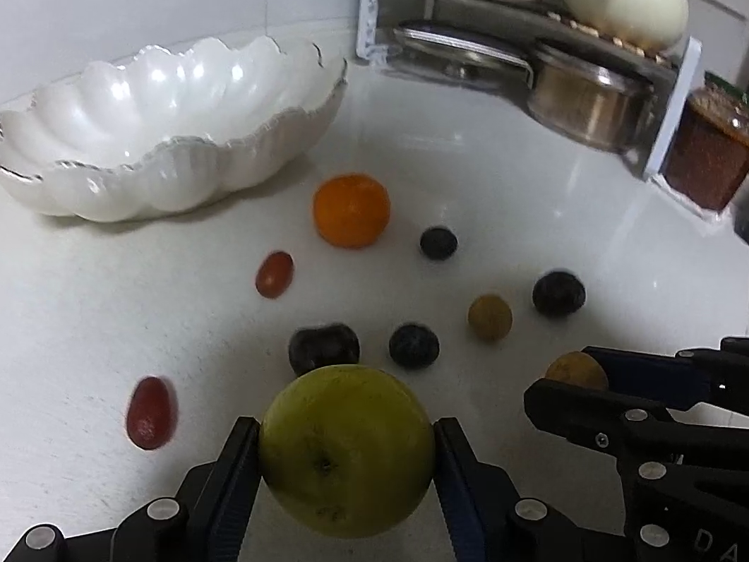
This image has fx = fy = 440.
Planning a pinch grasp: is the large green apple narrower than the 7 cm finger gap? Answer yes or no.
Yes
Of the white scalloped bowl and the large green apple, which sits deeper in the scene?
white scalloped bowl
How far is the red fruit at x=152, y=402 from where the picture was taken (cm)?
15.9
